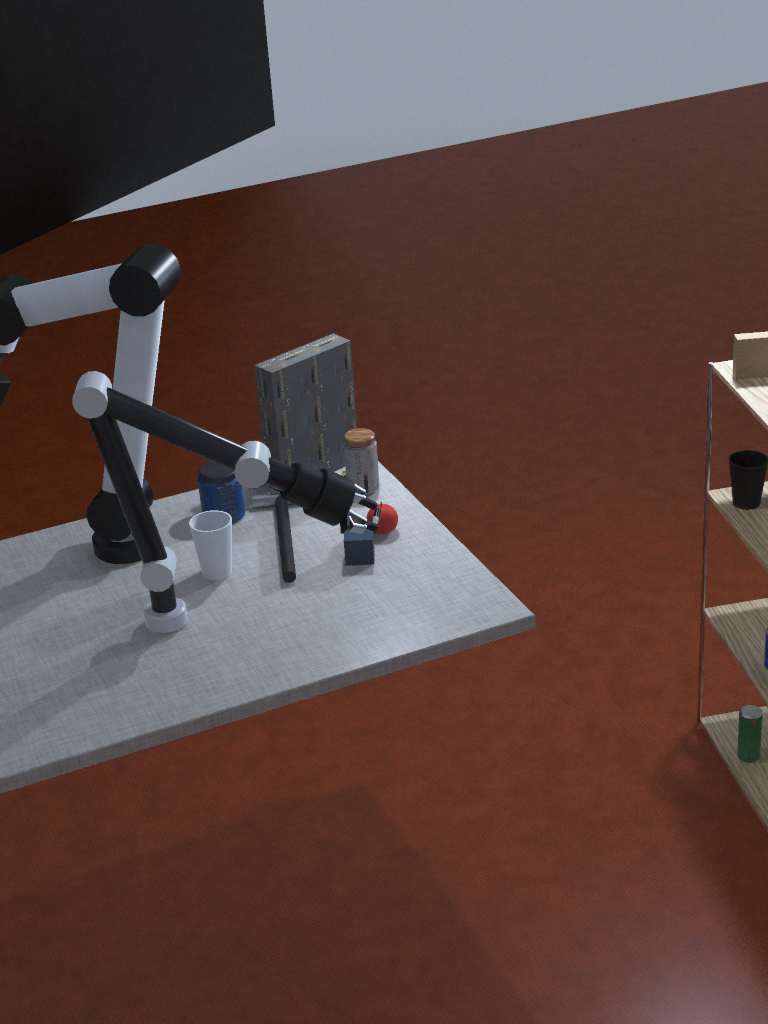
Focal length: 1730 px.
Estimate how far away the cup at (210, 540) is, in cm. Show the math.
Physical size ≈ 12.6 cm
Edges: (210, 511), (210, 579)
Size in the image = 579 − 511 = 68 px
Distance = focal length × physical size ÷ size in the image = 1730 × 12.6 ÷ 68 = 320.6 cm
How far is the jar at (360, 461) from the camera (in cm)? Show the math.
Physical size ≈ 6.3 cm
Edges: (345, 463), (377, 460)
Size in the image = √((377 − 345)² + (463 − 460)²) = 32 px
Distance = focal length × physical size ÷ size in the image = 1730 × 6.3 ÷ 32 = 340.6 cm
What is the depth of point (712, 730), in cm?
418.8
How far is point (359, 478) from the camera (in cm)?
341.4
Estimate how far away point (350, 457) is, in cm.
339.8
